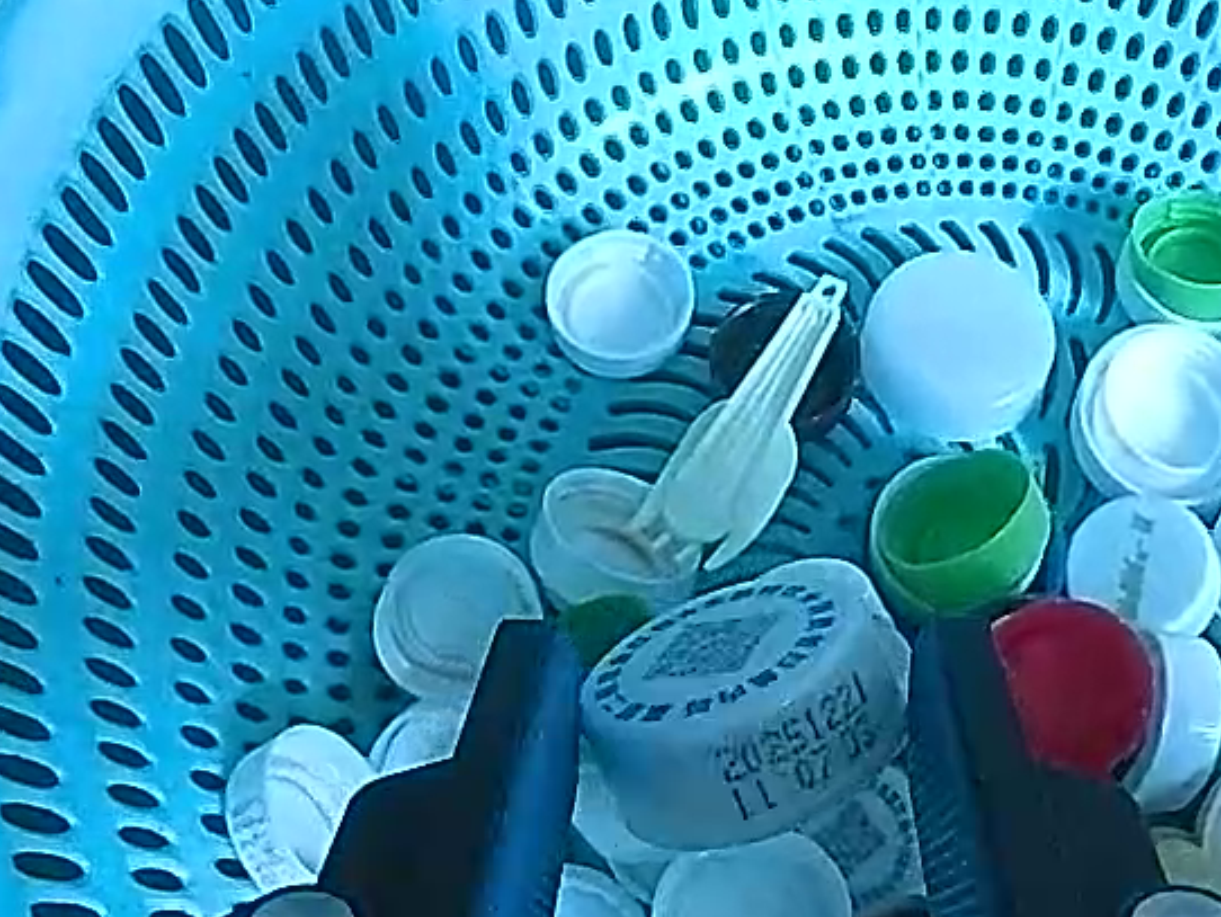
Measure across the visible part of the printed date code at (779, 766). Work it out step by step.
Physical size ≈ 1.4 cm
Endpoints: (729, 792), (872, 720)
Apparent size = √((872 − 729)² + (792 − 720)²) = 160 px
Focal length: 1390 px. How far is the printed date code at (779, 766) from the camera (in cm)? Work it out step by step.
Distance from the camera = focal length × physical size / apparent size = 1390 × 1.4 / 160 = 12.2 cm
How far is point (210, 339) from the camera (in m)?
0.228
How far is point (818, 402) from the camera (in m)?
0.269
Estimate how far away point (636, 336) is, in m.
0.278
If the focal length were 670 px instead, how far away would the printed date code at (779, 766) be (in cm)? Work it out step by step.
Distance from the camera = focal length × physical size / apparent size = 670 × 1.4 / 160 = 5.9 cm
